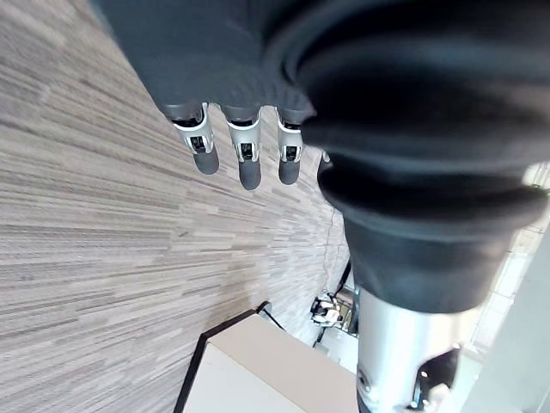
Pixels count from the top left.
1. Compare the spot at pixel (119,256) with the spot at pixel (287,179): which one is closer to the camera?
The spot at pixel (287,179)
2. Find the depth of the spot at pixel (499,66).
1.7 inches
3. How much greater is the camera distance to the spot at pixel (212,274) than to the spot at pixel (53,120)?
28.0 inches
4. i need the depth for the spot at pixel (66,356)
28.9 inches
5. how far away is the spot at pixel (96,396) from the camera in this shot
34.8 inches
